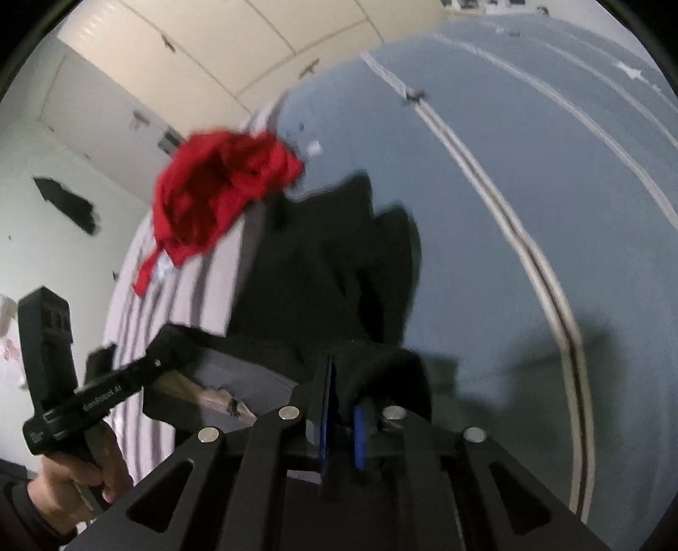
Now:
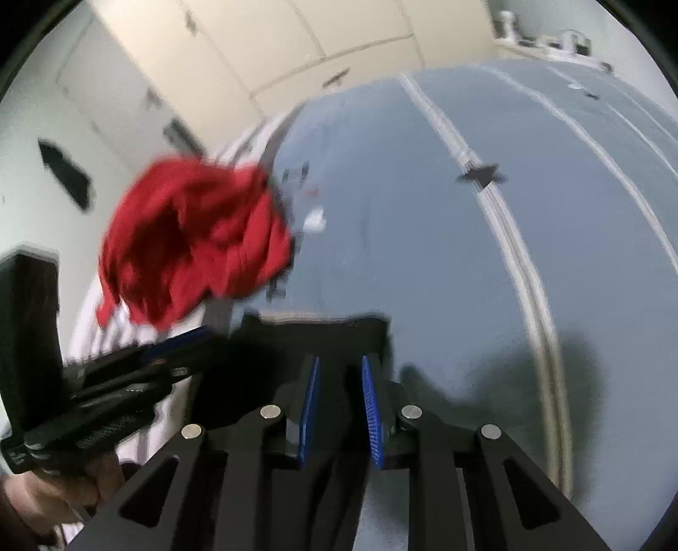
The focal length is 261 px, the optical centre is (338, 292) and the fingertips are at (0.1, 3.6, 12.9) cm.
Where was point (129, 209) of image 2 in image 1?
[181, 159]
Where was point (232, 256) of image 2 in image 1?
[263, 173]
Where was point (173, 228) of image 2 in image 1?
[216, 168]
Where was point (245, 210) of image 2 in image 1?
[267, 148]
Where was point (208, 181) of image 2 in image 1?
[238, 136]
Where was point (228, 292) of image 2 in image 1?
[263, 193]
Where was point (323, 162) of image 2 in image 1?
[313, 118]
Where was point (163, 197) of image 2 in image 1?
[209, 147]
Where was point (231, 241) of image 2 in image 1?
[261, 165]
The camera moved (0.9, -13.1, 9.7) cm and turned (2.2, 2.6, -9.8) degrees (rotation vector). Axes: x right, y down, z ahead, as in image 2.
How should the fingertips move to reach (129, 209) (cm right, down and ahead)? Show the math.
Match in image 1: (181, 159)
Lens distortion: too large to triangulate
Estimated depth ≈ 18.4 cm
Right of the camera ≈ -20.4 cm
Down from the camera ≈ -8.1 cm
From the fingertips = (right, down, depth) − fingertips = (-20.4, -8.1, 18.4) − (0.1, 3.6, 12.9) = (-20.5, -11.7, 5.5) cm
Would the fingertips close on that exact spot? no
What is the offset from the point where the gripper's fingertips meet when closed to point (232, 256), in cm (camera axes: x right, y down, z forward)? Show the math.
Match in image 1: (263, 173)
Lens distortion: too large to triangulate
Estimated depth ≈ 21.5 cm
Right of the camera ≈ -9.3 cm
Down from the camera ≈ -3.2 cm
From the fingertips = (right, down, depth) − fingertips = (-9.3, -3.2, 21.5) − (0.1, 3.6, 12.9) = (-9.4, -6.8, 8.6) cm
Would the fingertips close on that exact spot? no
